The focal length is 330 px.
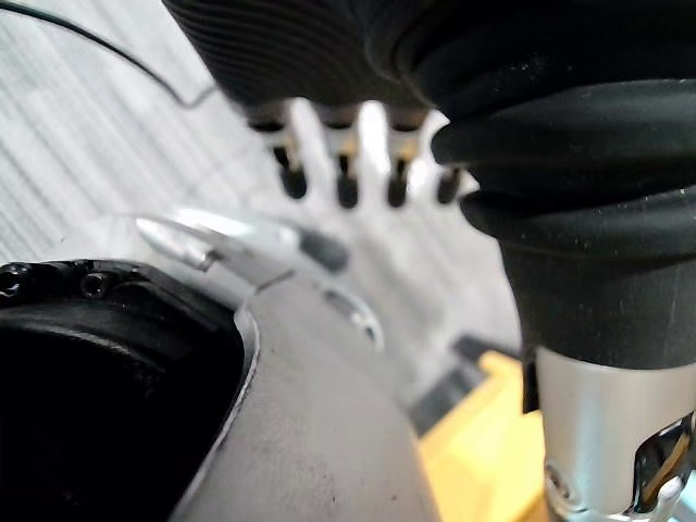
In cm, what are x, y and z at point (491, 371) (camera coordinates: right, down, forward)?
(20.4, 15.3, 50.7)

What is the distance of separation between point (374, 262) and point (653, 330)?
560 mm

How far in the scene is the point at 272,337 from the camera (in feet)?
0.37

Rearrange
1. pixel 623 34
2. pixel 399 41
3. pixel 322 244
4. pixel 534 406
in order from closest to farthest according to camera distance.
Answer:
pixel 623 34
pixel 399 41
pixel 534 406
pixel 322 244

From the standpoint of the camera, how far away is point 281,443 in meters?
0.09

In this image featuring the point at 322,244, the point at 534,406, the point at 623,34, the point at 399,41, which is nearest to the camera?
the point at 623,34

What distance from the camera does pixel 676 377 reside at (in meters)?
0.07

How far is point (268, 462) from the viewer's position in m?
0.08

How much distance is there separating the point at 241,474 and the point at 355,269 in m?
0.54

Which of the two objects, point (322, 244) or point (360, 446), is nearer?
point (360, 446)

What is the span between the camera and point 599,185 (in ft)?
0.17

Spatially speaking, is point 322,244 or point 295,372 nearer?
point 295,372

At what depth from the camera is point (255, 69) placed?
88 millimetres

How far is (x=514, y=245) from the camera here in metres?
0.07

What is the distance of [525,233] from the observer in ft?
0.20

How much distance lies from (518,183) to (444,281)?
61.1cm

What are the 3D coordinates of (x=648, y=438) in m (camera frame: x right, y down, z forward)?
(0.064, 0.037, 0.073)

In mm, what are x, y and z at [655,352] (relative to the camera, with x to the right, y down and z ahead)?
(57, 16, 64)

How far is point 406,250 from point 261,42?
0.57 meters

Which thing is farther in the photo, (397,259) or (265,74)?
(397,259)

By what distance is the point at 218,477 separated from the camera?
0.247 feet

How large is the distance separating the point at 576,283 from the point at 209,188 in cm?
57.8

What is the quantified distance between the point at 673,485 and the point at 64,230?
0.67 m
